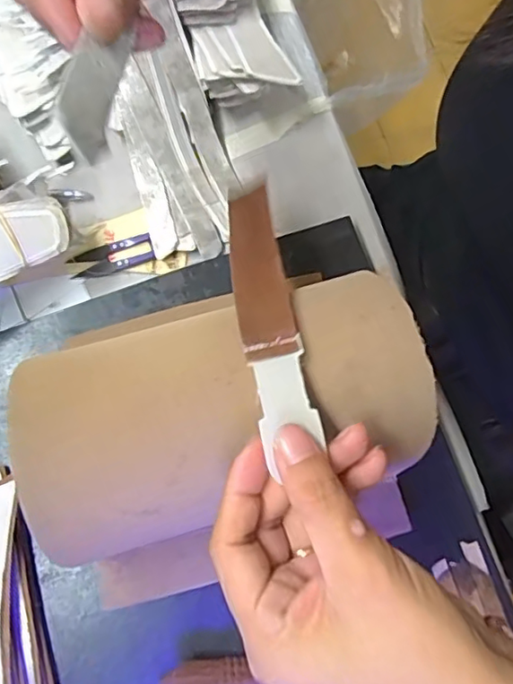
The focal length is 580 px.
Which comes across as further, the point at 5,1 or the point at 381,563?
the point at 5,1

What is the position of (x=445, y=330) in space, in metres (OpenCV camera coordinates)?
(0.127, -0.011, 0.393)

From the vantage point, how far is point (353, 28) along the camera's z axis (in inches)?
24.46

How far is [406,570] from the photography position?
0.674 feet

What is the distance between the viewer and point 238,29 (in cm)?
42.0

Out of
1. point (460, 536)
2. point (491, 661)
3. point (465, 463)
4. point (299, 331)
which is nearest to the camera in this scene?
point (491, 661)

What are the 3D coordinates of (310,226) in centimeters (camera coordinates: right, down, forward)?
(3.8, -8.4, 40.4)

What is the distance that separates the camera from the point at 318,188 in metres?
0.423

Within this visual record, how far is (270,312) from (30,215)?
18.5 centimetres

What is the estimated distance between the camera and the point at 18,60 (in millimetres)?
392

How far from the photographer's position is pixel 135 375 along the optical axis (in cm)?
25.3

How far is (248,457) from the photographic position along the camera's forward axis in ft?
0.757

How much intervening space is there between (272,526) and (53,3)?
21.0cm

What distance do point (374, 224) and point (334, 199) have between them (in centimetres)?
3.5

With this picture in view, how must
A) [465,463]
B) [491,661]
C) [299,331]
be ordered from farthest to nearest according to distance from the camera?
[465,463], [299,331], [491,661]

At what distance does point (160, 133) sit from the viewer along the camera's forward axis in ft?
1.318

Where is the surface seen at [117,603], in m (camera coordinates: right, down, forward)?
(-0.079, 0.146, 0.341)

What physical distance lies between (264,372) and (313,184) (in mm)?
229

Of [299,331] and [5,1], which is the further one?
[5,1]

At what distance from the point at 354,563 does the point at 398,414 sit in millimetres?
81

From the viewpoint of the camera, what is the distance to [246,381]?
0.249 meters

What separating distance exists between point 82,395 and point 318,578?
0.119m
